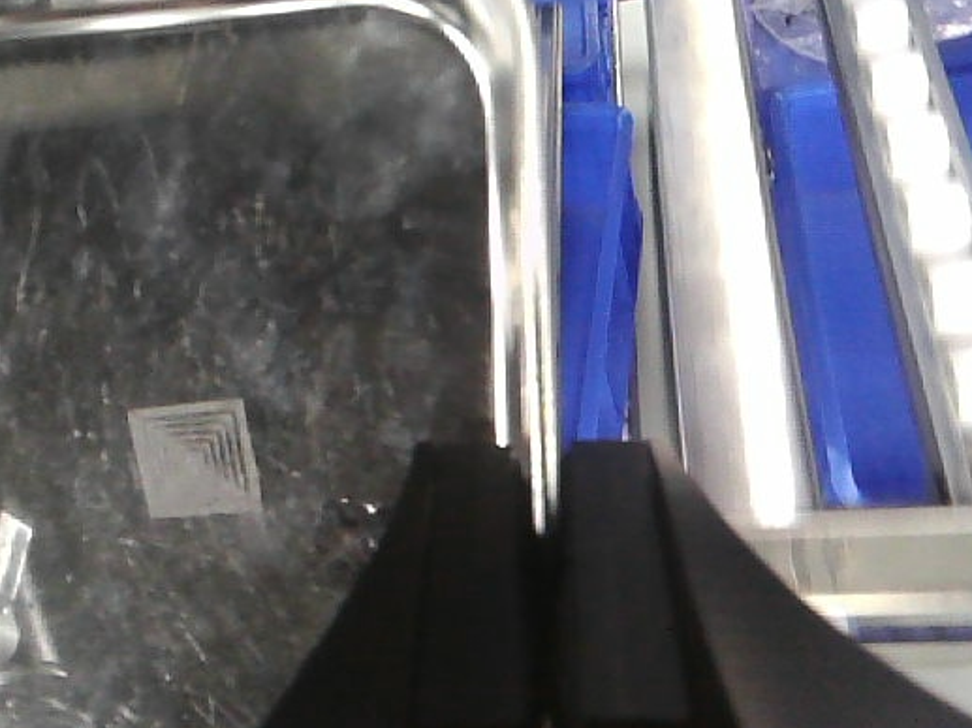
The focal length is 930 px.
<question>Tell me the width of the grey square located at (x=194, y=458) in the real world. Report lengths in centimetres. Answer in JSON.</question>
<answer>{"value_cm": 2.0}</answer>
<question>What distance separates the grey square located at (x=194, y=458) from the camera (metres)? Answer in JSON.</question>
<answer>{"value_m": 0.154}</answer>
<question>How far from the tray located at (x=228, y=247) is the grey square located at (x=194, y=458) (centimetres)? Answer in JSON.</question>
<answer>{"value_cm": 3.6}</answer>
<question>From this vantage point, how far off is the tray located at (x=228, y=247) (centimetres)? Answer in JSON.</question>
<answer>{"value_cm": 16.3}</answer>
